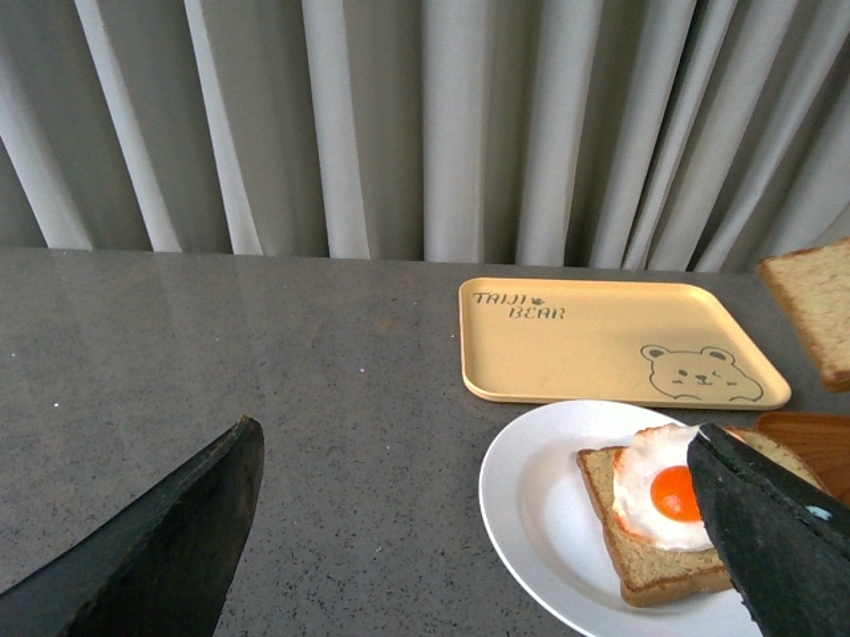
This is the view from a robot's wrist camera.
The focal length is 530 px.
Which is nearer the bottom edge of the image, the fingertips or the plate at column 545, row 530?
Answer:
the plate at column 545, row 530
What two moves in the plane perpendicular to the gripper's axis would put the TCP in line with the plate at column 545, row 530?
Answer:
right by 0.075 m and down by 0.237 m
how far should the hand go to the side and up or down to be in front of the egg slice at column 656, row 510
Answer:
right by 0.134 m and down by 0.191 m
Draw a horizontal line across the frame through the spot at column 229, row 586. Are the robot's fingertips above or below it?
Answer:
above
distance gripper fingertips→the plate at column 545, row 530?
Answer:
about 0.301 m
